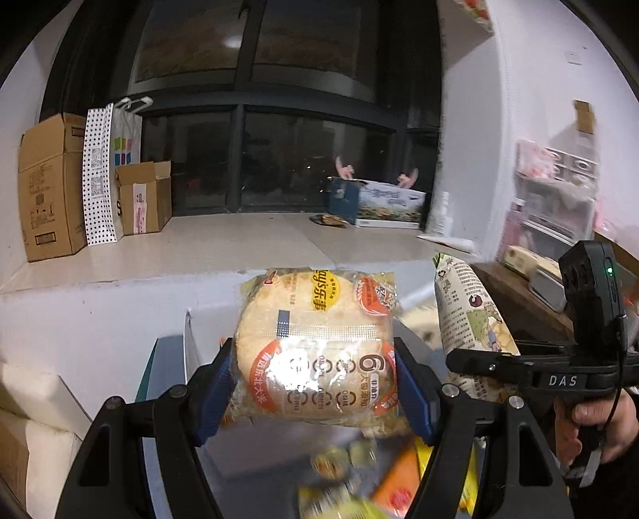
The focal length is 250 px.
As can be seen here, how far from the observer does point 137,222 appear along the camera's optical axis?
57.4cm

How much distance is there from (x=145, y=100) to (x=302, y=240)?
658 millimetres

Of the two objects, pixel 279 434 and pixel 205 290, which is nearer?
pixel 279 434

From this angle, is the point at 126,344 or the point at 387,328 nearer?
the point at 387,328

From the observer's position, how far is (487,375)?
0.137m

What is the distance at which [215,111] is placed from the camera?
2.317 ft

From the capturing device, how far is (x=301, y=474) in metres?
0.225

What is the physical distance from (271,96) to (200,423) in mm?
983

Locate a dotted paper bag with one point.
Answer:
(100, 176)

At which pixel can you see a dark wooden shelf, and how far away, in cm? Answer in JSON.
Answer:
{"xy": [515, 296], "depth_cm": 50.0}

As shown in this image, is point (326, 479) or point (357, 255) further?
point (357, 255)

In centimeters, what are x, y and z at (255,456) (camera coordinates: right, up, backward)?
(-7.3, -21.9, -23.5)

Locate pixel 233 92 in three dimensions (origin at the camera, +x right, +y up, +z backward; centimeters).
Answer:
(-29.7, 66.9, -67.0)

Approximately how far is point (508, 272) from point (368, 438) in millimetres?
700

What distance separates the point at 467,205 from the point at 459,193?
5.8cm

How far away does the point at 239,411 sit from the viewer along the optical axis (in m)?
0.092

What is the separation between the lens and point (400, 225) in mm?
888

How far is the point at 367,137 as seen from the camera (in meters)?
0.956

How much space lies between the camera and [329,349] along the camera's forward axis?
0.097 m
